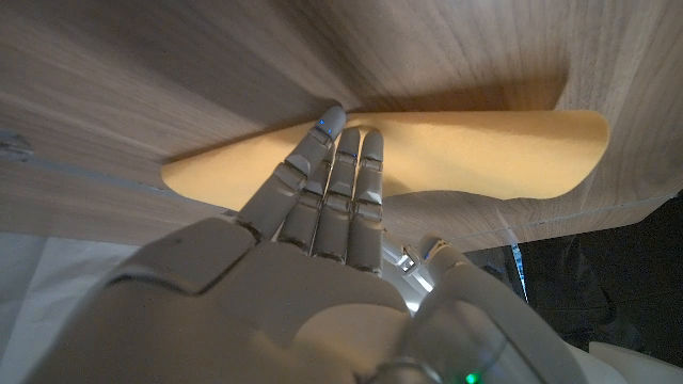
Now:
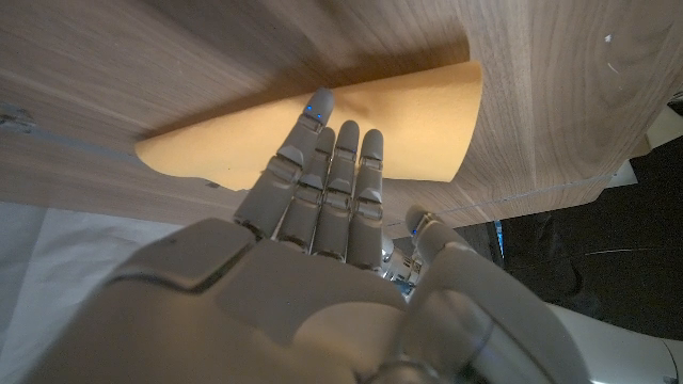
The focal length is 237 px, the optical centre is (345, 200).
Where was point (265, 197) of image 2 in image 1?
on the gripper
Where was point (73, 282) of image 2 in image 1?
hidden
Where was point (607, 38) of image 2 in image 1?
out of view
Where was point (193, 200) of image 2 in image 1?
hidden
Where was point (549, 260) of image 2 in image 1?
[577, 282]
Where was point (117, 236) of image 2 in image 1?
hidden
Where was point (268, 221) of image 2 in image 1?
on the gripper
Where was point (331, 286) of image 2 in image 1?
on the gripper
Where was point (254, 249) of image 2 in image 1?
on the gripper
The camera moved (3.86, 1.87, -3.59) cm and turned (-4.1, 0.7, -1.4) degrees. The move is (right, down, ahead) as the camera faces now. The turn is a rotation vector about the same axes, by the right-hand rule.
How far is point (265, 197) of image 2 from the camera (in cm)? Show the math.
In image 1: it moves with the camera, so can't triangulate
Depth: about 9.2 cm
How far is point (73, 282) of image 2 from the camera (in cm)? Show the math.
In image 1: hidden, so can't triangulate
Depth: about 36.1 cm
